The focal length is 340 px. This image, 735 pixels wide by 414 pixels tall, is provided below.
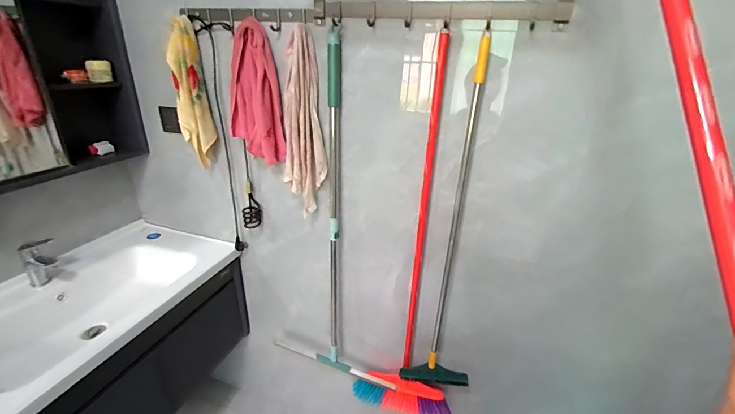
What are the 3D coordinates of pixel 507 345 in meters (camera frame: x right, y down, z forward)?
(0.488, 0.484, 1.188)

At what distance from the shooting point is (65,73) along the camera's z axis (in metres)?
0.988

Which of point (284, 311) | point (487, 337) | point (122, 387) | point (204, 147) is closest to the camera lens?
point (122, 387)

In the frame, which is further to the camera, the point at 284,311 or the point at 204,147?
the point at 284,311

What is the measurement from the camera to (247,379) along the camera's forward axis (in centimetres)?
146.8

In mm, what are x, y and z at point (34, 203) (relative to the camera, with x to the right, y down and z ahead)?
(-904, -8, 926)

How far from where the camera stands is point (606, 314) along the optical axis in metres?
1.016

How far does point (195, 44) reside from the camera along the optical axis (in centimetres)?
97.9

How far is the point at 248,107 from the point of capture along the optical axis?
38.62 inches

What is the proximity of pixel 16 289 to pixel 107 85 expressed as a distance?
64.7 cm

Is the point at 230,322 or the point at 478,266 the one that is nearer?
the point at 478,266

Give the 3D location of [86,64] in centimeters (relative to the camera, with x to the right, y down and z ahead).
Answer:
(-82.6, -41.9, 100.0)

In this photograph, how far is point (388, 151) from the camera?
38.00 inches

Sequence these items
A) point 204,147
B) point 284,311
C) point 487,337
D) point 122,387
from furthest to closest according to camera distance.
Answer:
1. point 284,311
2. point 487,337
3. point 204,147
4. point 122,387

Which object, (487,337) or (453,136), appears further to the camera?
(487,337)

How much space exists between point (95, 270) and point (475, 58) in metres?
1.277

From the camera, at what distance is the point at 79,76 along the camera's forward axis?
102.1 centimetres

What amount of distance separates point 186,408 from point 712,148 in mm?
1745

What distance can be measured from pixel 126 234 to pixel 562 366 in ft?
5.210

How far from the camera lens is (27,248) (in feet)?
3.047

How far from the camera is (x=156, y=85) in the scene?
112.4 cm

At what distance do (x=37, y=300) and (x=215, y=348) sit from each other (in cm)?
51.7

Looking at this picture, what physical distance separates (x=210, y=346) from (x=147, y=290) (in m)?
0.282
